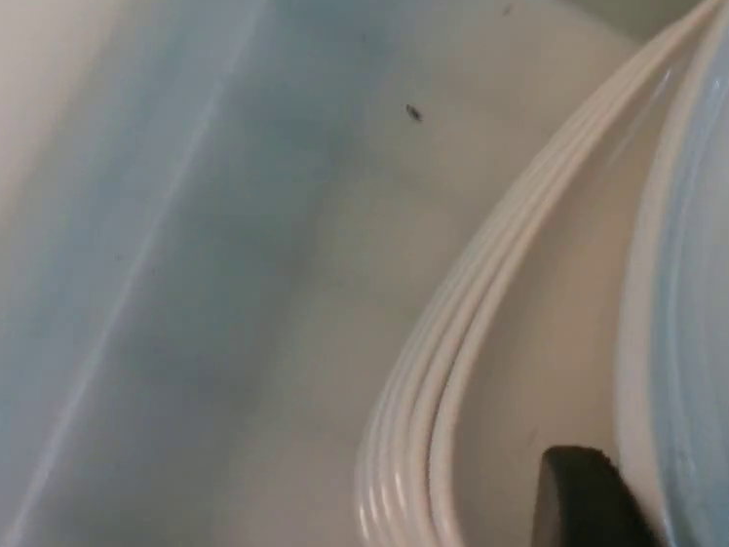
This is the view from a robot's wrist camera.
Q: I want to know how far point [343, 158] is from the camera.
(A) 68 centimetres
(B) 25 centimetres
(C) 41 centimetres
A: B
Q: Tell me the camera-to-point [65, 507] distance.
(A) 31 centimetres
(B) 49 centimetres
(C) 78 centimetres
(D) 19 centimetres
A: D
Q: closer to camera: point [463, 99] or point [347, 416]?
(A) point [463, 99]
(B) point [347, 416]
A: B
